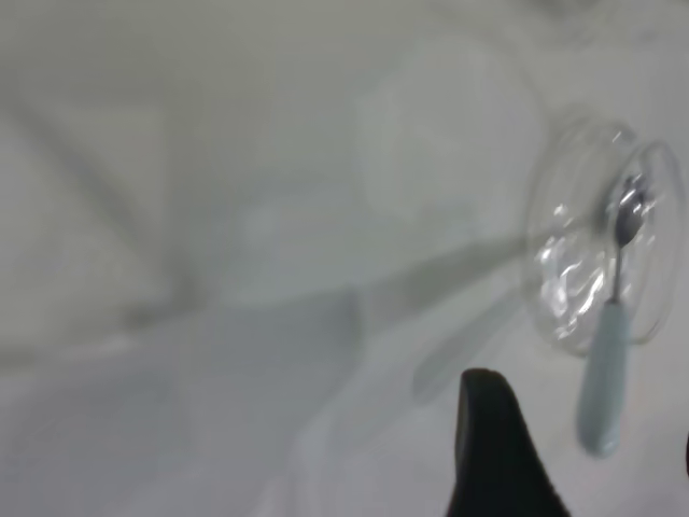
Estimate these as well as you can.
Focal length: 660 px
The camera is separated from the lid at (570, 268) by 26.0 centimetres.
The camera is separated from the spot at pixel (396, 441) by 19.8 centimetres.
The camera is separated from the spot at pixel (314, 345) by 17.1 centimetres.
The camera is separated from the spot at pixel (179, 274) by 14.1 centimetres.
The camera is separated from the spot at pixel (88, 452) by 13.1 centimetres.
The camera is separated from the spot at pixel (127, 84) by 12.9 centimetres.
